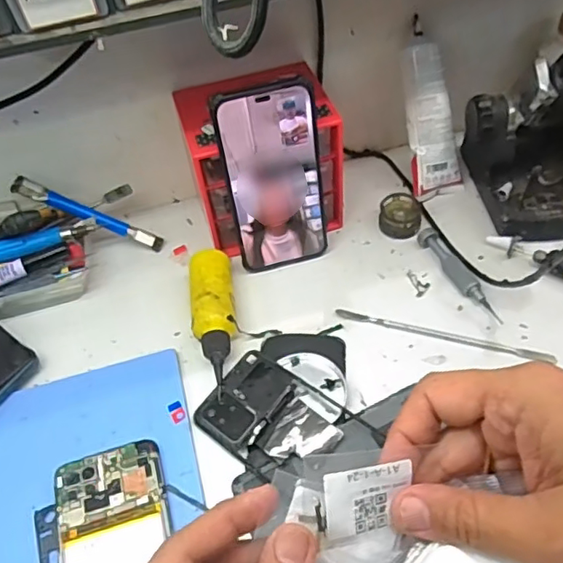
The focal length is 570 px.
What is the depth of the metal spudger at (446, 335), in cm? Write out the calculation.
Edge pixels: (335, 312), (556, 360)
Real span across the view ~ 18.0 cm
Span in the image = sqrt((556 - 335)**2 + (360 - 312)**2) = 226 px
Depth = focal length * real span / span in the image = 570 * 18.0 / 226 = 45.4 cm
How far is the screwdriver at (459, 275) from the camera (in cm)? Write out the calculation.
Edge pixels: (421, 229), (502, 324)
Real span across the view ~ 10.6 cm
Span in the image = sqrt((502 - 421)**2 + (324 - 229)**2) = 125 px
Depth = focal length * real span / span in the image = 570 * 10.6 / 125 = 48.3 cm
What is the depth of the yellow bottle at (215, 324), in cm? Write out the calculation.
Edge pixels: (206, 248), (220, 400)
Real span across the view ~ 12.2 cm
Span in the image = sqrt((220 - 206)**2 + (400 - 248)**2) = 153 px
Depth = focal length * real span / span in the image = 570 * 12.2 / 153 = 45.5 cm
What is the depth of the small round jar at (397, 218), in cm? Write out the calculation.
Edge pixels: (400, 192), (400, 239)
Real span across the view ~ 4.5 cm
Span in the image = 239 - 192 = 47 px
Depth = focal length * real span / span in the image = 570 * 4.5 / 47 = 54.6 cm
